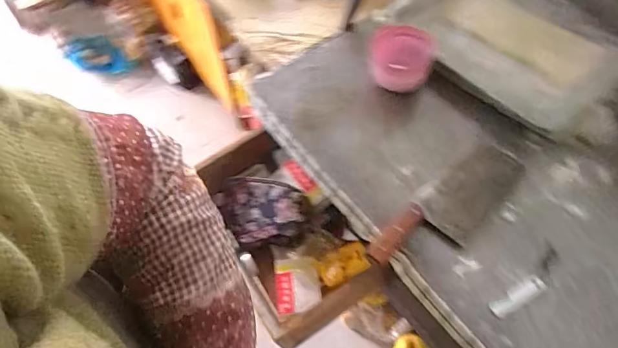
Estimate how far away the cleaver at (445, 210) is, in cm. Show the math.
Opposite edges: (378, 263), (496, 145)
True span ≈ 25.1 cm
Span in the image = sqrt((496 - 378)^2 + (263 - 145)^2) = 167 px
Focal length ≈ 430 px
Distance from the camera = focal length * true span / span in the image = 430 * 25.1 / 167 = 64.6 cm
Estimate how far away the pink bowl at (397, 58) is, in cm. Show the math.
Opposite edges: (401, 24), (401, 93)
True span ≈ 12.5 cm
Span in the image = 93 - 24 = 69 px
Distance from the camera = focal length * true span / span in the image = 430 * 12.5 / 69 = 77.9 cm
